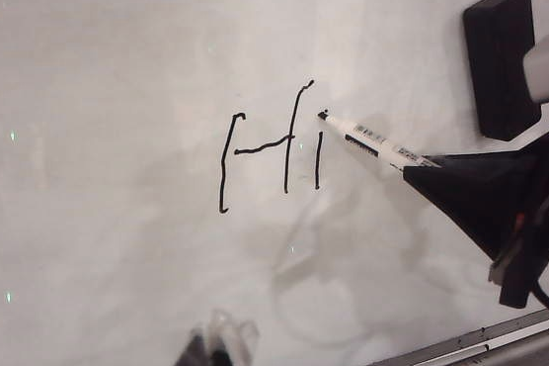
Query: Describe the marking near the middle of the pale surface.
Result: The word "Hi" is handwritten in thin black strokes.
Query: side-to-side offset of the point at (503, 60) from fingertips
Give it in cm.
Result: 21.8 centimetres to the right
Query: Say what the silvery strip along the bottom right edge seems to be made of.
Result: Metal
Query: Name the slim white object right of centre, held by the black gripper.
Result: A black-tipped marker
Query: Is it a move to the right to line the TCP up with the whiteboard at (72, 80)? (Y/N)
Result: N
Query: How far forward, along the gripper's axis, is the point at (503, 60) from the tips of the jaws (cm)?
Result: 30.9 centimetres
